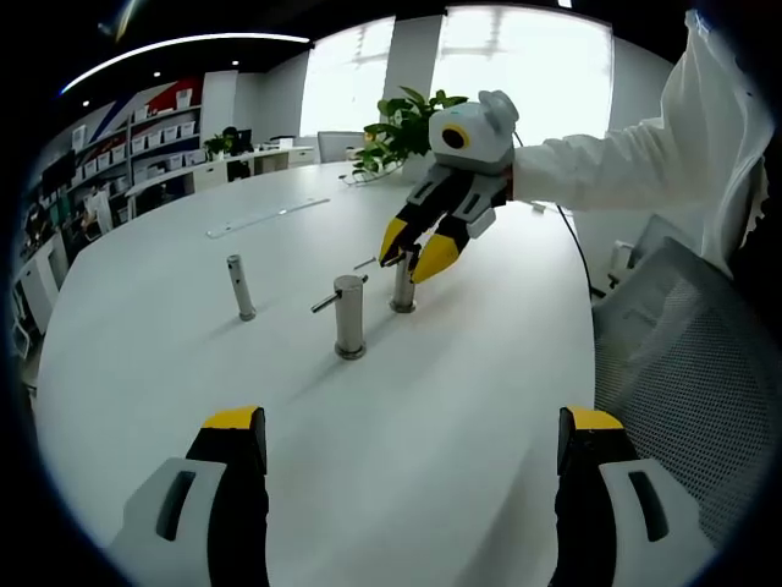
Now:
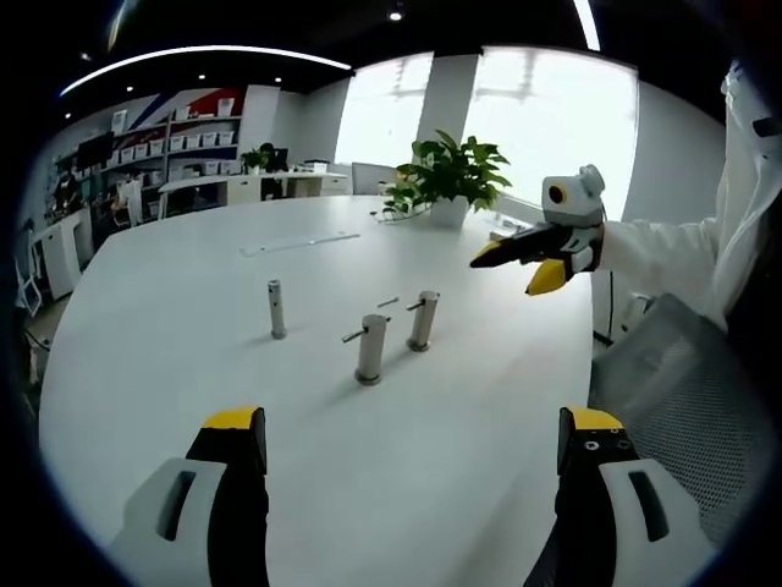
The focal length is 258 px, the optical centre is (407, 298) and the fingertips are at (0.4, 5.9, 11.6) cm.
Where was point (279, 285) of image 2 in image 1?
[238, 260]
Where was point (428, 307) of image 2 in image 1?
[409, 262]
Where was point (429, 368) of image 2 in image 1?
[417, 331]
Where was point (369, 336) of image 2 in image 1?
[344, 302]
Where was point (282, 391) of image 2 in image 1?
[262, 377]
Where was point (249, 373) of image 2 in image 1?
[220, 365]
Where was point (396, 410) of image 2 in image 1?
[387, 385]
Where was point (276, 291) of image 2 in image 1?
[236, 267]
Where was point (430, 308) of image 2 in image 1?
[412, 263]
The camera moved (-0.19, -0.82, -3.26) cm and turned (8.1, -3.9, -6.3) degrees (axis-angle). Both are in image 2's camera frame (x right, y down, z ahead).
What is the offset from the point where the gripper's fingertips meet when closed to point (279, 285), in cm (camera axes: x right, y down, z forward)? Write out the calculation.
Match in image 1: (238, 260)
Lens distortion: too large to triangulate
Depth ≈ 23.1 cm
Right of the camera ≈ -12.6 cm
Down from the camera ≈ -1.2 cm
Offset = (right, down, depth) − fingertips = (-12.6, -1.2, 23.1) − (0.4, 5.9, 11.6) = (-13.0, -7.1, 11.5) cm
Between the fingers? no
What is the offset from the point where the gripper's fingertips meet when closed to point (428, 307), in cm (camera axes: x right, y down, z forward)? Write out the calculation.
Match in image 1: (409, 262)
Lens distortion: small
Without the rotation = (409, 262) rotated by (-8.1, 3.9, 6.3) degrees = (428, 300)
Disparity in y = 300 − 307 = -7 px, too small to triangulate
Depth ≈ 26.1 cm
Right of the camera = (x − centre x) × depth ÷ focal length = (428 − 407) × 26.1 ÷ 258 = 2.1 cm
Down from the camera = (y − centre y) × depth ÷ focal length = (307 − 298) × 26.1 ÷ 258 = 0.9 cm
Offset = (right, down, depth) − fingertips = (2.1, 0.9, 26.1) − (0.4, 5.9, 11.6) = (1.7, -5.0, 14.5) cm
Between the fingers? no
